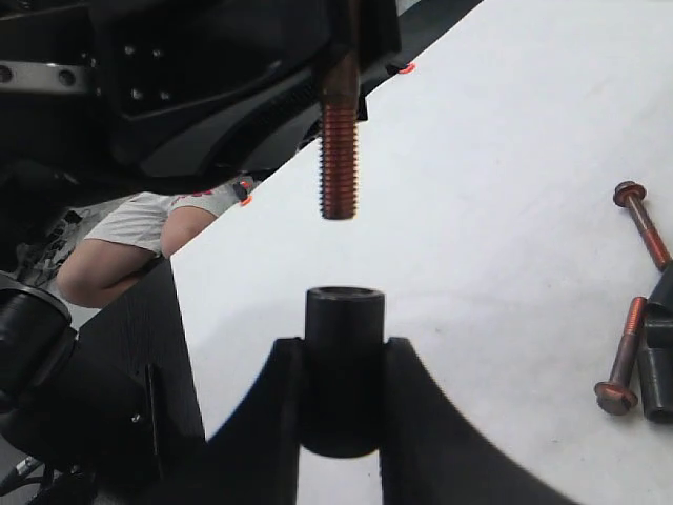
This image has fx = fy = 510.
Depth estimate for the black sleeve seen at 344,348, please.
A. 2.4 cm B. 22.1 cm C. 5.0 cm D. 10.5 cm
D. 10.5 cm
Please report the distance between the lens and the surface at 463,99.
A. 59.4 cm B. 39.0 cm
A. 59.4 cm
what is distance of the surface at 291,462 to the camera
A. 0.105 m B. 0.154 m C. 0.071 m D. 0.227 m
C. 0.071 m
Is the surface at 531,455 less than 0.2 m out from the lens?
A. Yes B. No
B. No
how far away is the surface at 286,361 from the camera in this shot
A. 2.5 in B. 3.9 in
B. 3.9 in
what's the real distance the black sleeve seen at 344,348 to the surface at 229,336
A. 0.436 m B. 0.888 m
A. 0.436 m
